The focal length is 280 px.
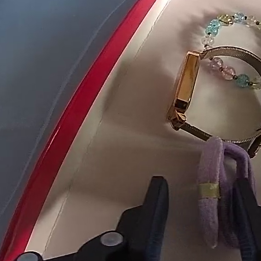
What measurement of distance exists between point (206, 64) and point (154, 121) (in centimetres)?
5.1

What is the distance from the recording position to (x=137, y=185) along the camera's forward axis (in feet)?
0.434

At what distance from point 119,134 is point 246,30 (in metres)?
0.114

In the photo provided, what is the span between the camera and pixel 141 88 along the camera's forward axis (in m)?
0.157

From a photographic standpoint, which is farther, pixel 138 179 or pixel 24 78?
pixel 24 78

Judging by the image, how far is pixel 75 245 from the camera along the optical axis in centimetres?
12.2

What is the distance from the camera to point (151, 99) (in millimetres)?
153

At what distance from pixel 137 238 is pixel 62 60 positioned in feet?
0.429

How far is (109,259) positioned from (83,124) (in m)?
0.072

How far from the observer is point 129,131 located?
0.145 meters

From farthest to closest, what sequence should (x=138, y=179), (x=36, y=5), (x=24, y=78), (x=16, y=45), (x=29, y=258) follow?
(x=36, y=5)
(x=16, y=45)
(x=24, y=78)
(x=138, y=179)
(x=29, y=258)

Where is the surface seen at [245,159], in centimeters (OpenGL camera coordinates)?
(5.2, -1.4, -12.2)

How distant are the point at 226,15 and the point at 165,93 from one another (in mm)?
80

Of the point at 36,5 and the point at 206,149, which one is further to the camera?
the point at 36,5

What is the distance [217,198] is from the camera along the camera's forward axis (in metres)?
0.112

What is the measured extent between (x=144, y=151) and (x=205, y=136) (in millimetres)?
30

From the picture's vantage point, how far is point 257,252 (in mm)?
70

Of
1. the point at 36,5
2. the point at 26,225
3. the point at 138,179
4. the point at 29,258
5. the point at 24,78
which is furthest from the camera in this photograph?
the point at 36,5

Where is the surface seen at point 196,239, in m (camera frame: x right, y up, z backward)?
(0.027, -0.049, -0.119)

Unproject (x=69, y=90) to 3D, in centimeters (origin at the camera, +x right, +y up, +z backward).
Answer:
(-3.6, 2.3, -16.3)

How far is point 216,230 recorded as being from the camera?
0.362ft

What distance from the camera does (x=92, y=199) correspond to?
0.131 meters

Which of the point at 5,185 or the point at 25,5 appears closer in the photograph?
the point at 5,185
